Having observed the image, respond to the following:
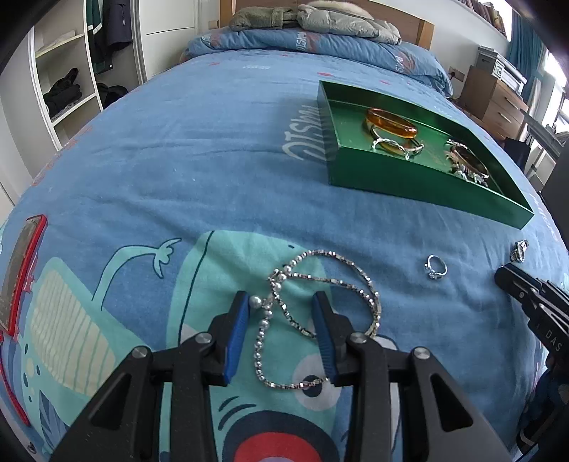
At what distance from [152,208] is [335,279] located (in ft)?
0.463

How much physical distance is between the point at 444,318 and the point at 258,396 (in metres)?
0.124

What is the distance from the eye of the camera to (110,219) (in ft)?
0.464

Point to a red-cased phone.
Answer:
(21,270)

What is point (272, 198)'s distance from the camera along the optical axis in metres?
0.153

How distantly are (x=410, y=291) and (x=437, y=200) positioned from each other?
97mm

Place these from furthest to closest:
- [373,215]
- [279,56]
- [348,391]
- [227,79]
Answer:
1. [279,56]
2. [227,79]
3. [373,215]
4. [348,391]

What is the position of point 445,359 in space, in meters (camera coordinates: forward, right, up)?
(0.093, 0.104, -0.076)

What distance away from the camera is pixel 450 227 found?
14.6 cm

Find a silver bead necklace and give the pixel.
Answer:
(278, 286)

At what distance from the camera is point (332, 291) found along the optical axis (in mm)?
119

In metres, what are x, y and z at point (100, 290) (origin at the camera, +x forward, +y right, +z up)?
(0.109, -0.125, -0.035)

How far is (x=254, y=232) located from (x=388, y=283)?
90mm

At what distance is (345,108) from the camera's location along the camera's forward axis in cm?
26.8

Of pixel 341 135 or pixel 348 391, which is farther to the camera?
pixel 341 135

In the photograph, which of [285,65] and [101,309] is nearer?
[101,309]

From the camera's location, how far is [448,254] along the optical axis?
0.133 meters

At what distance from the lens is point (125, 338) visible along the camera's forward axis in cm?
9.6

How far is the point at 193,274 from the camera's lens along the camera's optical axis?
120mm
